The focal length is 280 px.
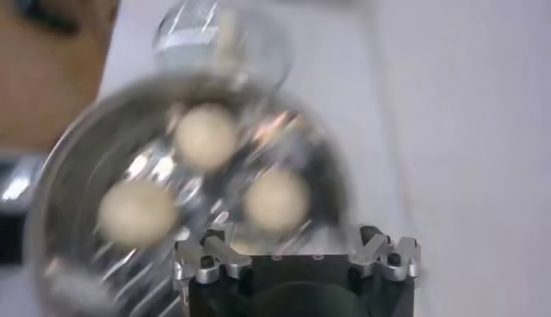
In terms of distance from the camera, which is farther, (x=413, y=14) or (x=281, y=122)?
(x=413, y=14)

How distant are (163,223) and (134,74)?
38.7cm

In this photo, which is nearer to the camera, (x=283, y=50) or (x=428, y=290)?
(x=428, y=290)

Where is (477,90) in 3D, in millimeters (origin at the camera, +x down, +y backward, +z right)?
(-193, -746, 530)

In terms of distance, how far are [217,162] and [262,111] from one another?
0.085 m

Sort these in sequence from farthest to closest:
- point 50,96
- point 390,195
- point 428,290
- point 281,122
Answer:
point 50,96 > point 390,195 > point 428,290 > point 281,122

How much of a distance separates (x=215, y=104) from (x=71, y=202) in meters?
0.188

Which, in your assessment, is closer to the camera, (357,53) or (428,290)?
(428,290)

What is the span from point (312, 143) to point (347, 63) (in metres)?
0.432

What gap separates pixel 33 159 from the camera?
0.948 metres

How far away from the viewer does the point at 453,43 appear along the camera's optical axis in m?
0.801

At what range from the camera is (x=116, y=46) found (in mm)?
570

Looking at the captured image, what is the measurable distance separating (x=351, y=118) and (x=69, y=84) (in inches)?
53.16

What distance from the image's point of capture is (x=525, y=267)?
1.892ft

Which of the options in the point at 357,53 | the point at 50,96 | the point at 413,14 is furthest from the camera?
the point at 50,96

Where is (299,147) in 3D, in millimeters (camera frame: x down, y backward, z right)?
(-20, -363, 27)

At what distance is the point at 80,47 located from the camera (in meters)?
1.396

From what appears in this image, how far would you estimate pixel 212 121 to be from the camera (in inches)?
13.42

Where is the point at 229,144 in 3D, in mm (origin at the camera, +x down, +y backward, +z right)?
(-24, -351, -60)

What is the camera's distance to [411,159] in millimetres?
617

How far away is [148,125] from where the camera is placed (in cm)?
35.2

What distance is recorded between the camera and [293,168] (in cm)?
35.8

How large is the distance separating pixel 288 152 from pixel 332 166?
0.074 metres
